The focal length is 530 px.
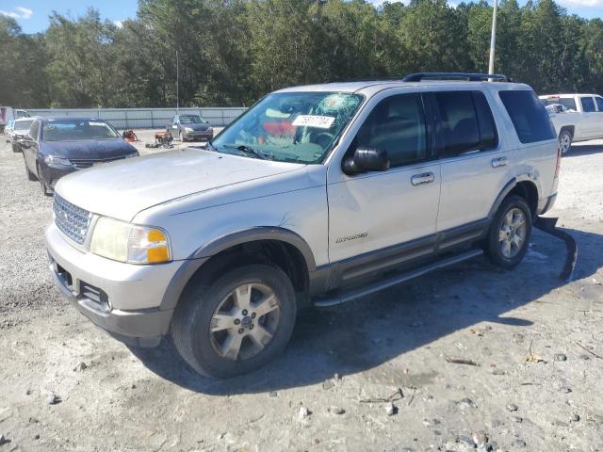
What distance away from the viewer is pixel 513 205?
17.9 feet

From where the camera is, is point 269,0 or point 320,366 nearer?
point 320,366

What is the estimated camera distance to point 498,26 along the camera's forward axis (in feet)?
206

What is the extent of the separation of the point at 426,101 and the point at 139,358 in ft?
10.2

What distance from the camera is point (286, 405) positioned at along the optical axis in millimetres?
3270

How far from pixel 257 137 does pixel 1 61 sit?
5957 cm

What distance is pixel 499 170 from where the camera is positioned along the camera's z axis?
512 cm

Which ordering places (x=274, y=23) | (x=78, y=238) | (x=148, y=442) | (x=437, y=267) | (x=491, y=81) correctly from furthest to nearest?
(x=274, y=23)
(x=491, y=81)
(x=437, y=267)
(x=78, y=238)
(x=148, y=442)

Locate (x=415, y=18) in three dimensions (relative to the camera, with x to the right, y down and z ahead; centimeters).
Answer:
(1237, -2245, 5700)

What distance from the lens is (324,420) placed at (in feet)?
10.2

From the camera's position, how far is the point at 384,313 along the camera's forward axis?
4598mm

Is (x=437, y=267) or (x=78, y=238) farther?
(x=437, y=267)

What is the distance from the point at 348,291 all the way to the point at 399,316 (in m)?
0.70

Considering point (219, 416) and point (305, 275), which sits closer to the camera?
point (219, 416)

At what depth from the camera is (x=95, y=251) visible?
329 centimetres

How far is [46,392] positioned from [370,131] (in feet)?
9.55

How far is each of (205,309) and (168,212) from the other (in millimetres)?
654

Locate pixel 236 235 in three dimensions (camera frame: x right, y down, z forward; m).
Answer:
(-0.41, 0.06, 3.27)

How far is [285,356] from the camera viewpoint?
3883mm

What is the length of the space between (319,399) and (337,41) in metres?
52.2

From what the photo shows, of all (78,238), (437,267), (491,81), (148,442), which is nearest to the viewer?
(148,442)

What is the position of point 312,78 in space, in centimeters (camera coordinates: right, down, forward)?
(105, -1425, 5097)

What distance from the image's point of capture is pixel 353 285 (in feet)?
13.7
